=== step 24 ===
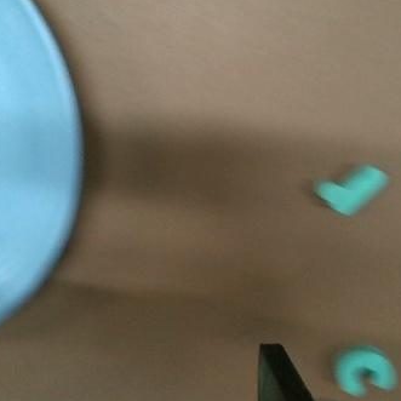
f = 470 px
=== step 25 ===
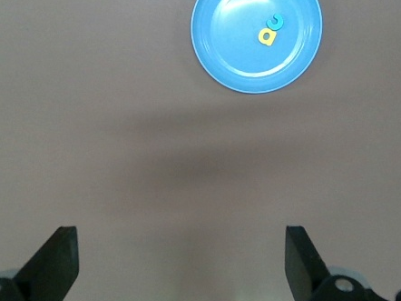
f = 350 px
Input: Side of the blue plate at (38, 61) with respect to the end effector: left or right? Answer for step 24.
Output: It's left for the blue plate at (38, 61).
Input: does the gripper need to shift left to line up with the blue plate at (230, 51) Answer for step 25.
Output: no
